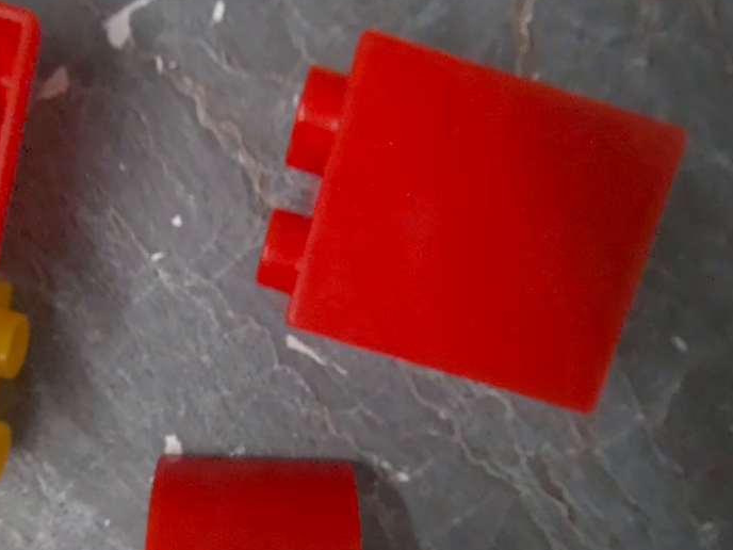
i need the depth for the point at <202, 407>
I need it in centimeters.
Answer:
11.2 cm.
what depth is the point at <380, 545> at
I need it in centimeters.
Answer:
11.7 cm.
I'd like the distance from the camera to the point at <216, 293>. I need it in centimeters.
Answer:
11.2 cm.
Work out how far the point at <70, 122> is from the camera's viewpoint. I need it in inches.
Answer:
4.3 in.
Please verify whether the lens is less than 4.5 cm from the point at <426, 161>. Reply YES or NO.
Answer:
NO.
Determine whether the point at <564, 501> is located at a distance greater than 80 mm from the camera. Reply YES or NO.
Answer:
YES.
